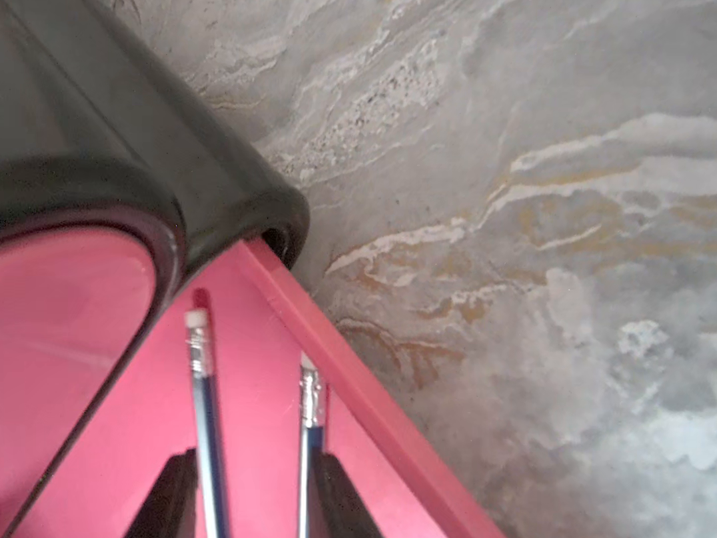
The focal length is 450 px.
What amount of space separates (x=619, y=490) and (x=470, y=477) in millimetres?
32

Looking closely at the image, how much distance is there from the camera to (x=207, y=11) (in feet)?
0.500

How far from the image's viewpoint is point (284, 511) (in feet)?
0.479

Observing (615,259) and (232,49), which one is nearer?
(615,259)

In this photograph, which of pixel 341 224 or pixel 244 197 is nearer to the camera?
pixel 244 197

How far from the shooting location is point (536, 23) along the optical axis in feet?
0.407

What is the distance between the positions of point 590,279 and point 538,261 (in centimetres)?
1.1

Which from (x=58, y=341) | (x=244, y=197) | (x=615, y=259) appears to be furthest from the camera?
(x=615, y=259)

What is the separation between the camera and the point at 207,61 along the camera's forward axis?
15.4 cm

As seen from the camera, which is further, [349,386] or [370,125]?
[370,125]

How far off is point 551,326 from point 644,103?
0.054 meters

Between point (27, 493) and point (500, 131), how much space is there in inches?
5.70

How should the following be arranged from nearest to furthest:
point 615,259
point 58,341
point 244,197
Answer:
point 58,341 → point 244,197 → point 615,259

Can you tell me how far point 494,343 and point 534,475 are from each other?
32 mm

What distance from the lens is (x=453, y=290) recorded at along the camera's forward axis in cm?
13.5

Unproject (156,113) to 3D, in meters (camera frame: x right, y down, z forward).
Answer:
(-0.051, -0.036, 0.101)

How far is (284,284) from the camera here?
0.120 meters

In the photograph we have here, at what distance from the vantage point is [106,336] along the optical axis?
0.076 m

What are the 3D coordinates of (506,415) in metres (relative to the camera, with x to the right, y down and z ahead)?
(0.036, 0.035, 0.134)

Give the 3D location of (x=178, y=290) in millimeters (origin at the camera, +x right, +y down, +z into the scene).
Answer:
(-38, 4, 89)

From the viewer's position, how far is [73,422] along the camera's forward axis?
0.089 metres

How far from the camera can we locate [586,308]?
4.99 inches

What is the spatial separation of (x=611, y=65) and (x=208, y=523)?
5.06 inches
